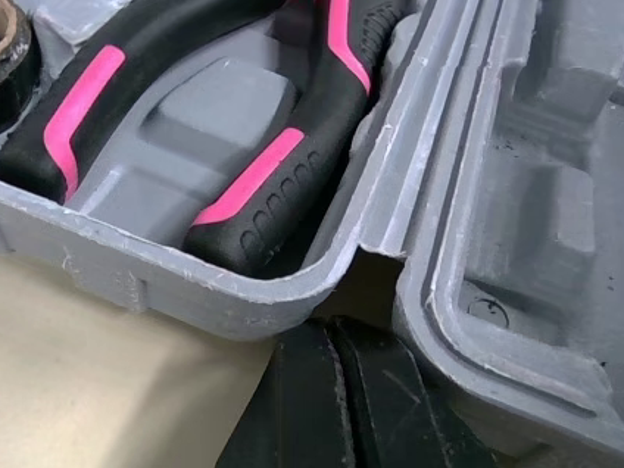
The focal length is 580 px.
For this photo, is pixel (111,367) or pixel (607,80) closer to the camera? Reply in plain English.
Closer: pixel (111,367)
Say how far pixel (181,190) is from pixel (147,231). Measure in mm. Reply in plain English.
About 11 mm.
Could you estimate how far pixel (486,315) is from the camera? Measure in mm. Reply in plain English.
Close to 106 mm.
Estimate the true distance between pixel (607,80) and pixel (111,367). Measure in mm. Reply in plain English.
Roughly 124 mm.
What distance separates pixel (118,33) from the camera? Measure in mm. Reply in plain English.
That's 109 mm.
How far is pixel (181,190) from me, looking through this camera? Measure in mm. Reply in plain English.
Pixel (181,190) sits about 105 mm away.
